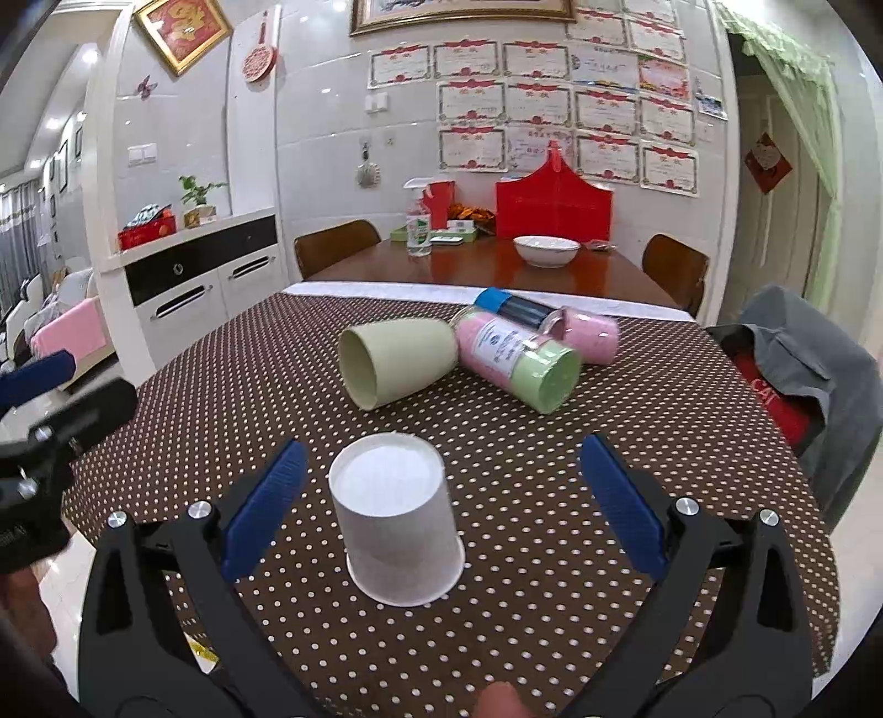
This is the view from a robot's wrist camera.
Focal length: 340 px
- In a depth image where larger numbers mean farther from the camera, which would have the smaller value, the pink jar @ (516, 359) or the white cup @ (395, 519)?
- The white cup.
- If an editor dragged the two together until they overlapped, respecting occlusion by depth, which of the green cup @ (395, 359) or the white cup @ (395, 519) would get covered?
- The green cup.
